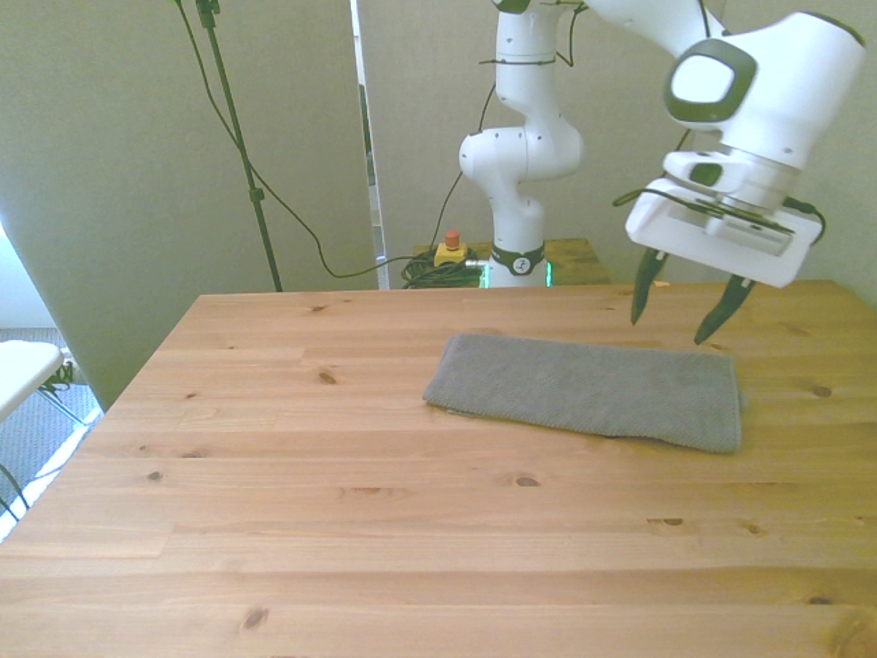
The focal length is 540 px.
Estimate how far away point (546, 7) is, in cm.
82.2
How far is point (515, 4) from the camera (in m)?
0.805
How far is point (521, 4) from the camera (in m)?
0.804
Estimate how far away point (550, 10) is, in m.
0.832
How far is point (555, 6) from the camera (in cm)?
82.4
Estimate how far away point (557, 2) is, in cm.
81.6
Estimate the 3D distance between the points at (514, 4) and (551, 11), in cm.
7.1
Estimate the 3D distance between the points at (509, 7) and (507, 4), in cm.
0.5
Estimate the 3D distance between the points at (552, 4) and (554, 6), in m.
0.005
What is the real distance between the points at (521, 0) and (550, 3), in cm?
5.1
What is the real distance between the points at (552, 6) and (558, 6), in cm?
1.0
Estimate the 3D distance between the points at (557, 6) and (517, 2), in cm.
7.0
